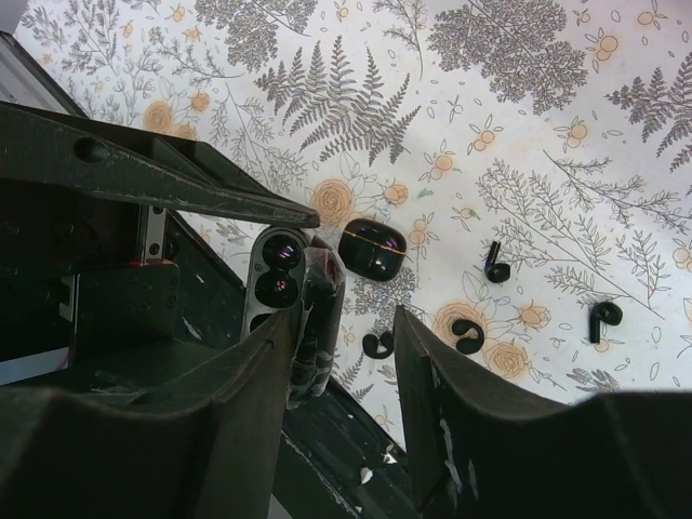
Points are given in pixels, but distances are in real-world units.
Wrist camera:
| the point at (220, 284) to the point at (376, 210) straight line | 7 inches |
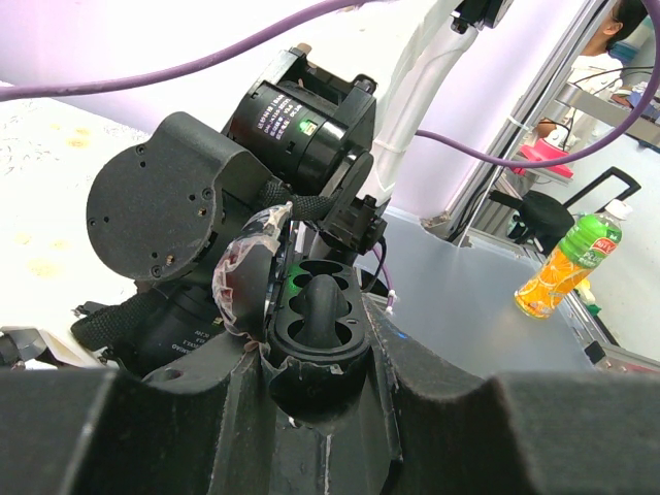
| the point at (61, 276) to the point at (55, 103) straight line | 17 inches |
